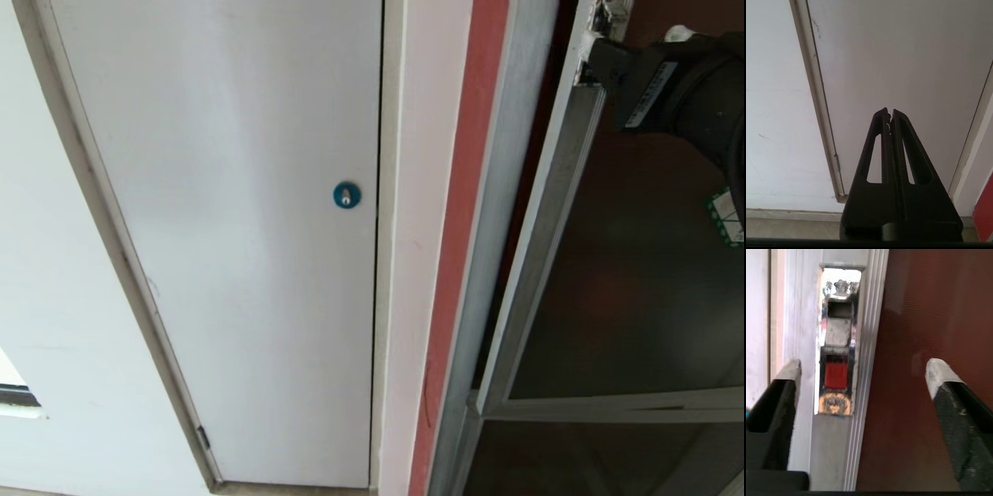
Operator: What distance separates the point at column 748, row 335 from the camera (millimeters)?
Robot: Its depth is about 373 millimeters.
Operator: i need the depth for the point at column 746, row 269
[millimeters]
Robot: It's roughly 341 millimeters from the lens.
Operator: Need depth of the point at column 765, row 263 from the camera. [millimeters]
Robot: About 340 millimeters from the camera.
